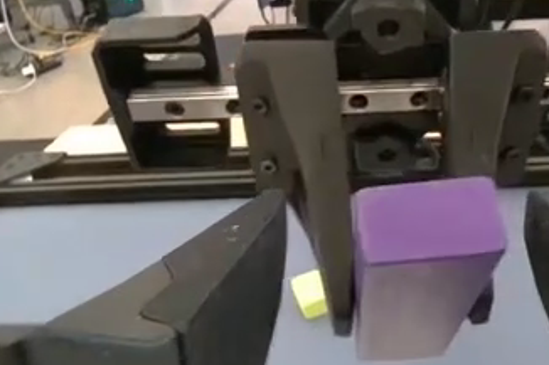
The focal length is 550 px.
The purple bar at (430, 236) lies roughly 18 mm from the fingertips.
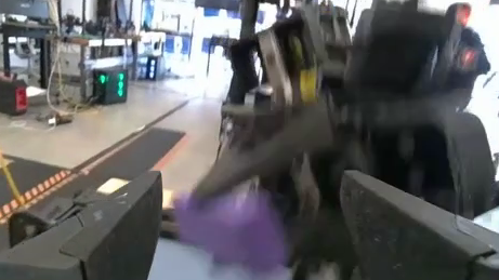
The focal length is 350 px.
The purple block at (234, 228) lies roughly 42 mm from the fingertips.
